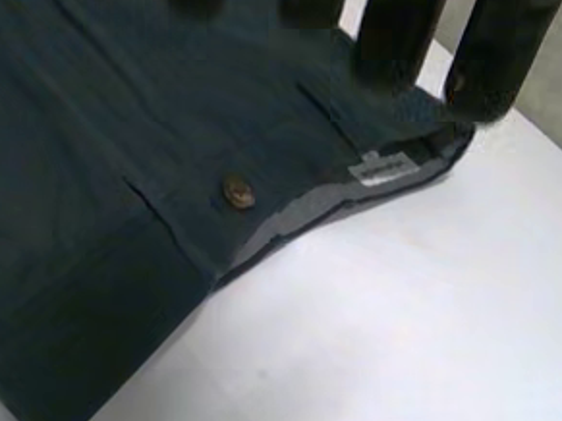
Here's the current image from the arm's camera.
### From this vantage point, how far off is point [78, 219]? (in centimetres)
Roughly 28.7 centimetres.

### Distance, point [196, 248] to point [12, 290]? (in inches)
Roughly 3.3 inches.

